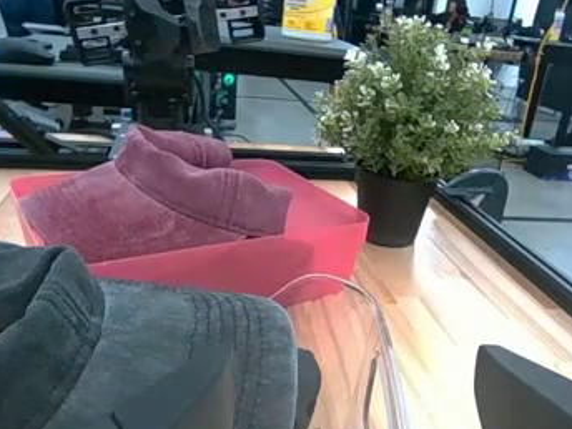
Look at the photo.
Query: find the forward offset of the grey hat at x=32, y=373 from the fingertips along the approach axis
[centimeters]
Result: 5.5
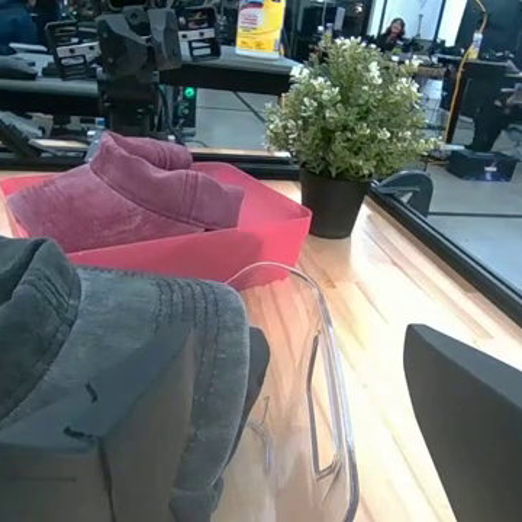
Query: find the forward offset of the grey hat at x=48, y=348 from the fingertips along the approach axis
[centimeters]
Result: 6.2
